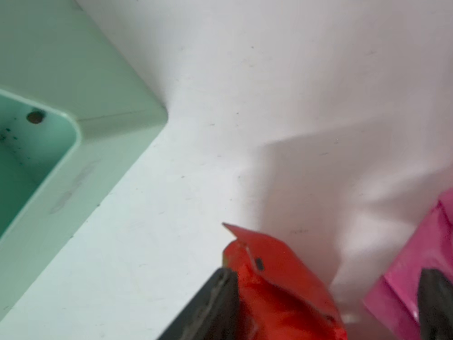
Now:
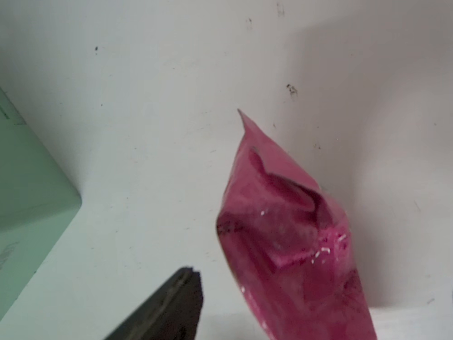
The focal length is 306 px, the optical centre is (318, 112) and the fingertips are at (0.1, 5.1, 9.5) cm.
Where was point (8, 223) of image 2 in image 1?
[96, 131]
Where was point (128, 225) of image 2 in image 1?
[236, 148]
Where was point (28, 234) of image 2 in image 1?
[111, 151]
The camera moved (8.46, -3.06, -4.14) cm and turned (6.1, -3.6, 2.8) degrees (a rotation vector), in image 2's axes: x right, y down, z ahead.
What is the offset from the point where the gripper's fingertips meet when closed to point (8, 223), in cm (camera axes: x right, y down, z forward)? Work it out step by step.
Match in image 1: (96, 131)
Lens distortion: small
Corrected for the turn = (96, 131) rotated by (-6.1, 3.6, -2.8) degrees = (123, 173)
Disparity in x = 123 − 8 = 115 px
Pixels from centre = 123 − 318 = -195 px
Depth = (focal length × move right − pixels from centre × move ahead) / disparity = (306 × 8.46 − (-195) × (-4.14)) / 115 = (2588.76 − 807.3) / 115 = 1781.46 / 115 = 15.5 cm
Right of the camera ≈ -15.7 cm
Down from the camera ≈ 5.3 cm
Offset = (right, down, depth) − fingertips = (-15.7, 5.3, 15.5) − (0.1, 5.1, 9.5) = (-15.8, 0.2, 6.0) cm
Is that point where the fingertips would close? no
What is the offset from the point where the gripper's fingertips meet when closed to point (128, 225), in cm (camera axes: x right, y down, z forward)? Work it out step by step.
Match in image 1: (236, 148)
Lens distortion: small
Corrected for the turn = (236, 148) rotated by (-6.1, 3.6, -2.8) degrees = (258, 184)
Disparity in x = 258 − 128 = 130 px
Pixels from centre = 258 − 318 = -60 px
Depth = (focal length × move right − pixels from centre × move ahead) / disparity = (306 × 8.46 − (-60) × (-4.14)) / 130 = (2588.76 − 248.4) / 130 = 2340.36 / 130 = 18.0 cm
Right of the camera ≈ -11.2 cm
Down from the camera ≈ 6.2 cm
Offset = (right, down, depth) − fingertips = (-11.2, 6.2, 18.0) − (0.1, 5.1, 9.5) = (-11.3, 1.1, 8.5) cm
Is that point where the fingertips would close? no
